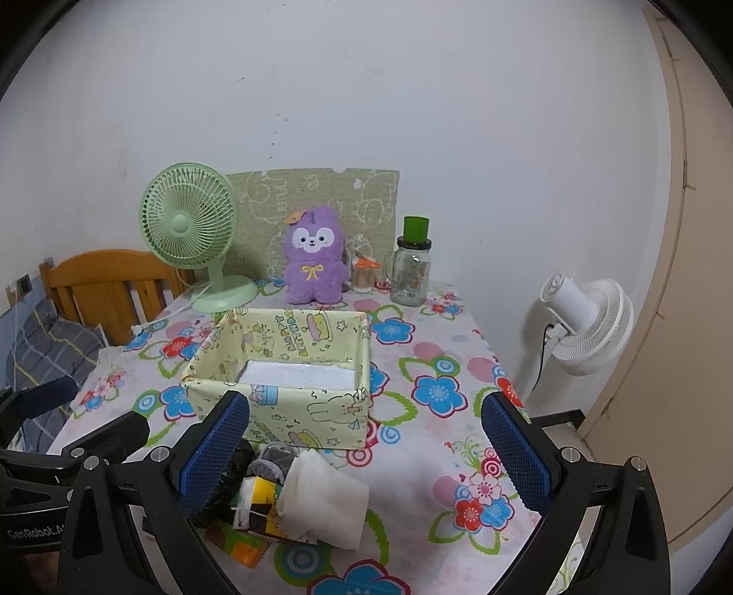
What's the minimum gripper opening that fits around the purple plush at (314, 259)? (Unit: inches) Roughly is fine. 5 inches
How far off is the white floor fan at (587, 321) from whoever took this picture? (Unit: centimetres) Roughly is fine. 56 centimetres
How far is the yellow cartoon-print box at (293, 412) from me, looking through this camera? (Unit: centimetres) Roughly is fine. 25 centimetres
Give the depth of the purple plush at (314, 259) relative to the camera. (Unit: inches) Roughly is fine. 23 inches
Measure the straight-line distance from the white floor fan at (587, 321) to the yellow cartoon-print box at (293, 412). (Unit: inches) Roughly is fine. 28 inches
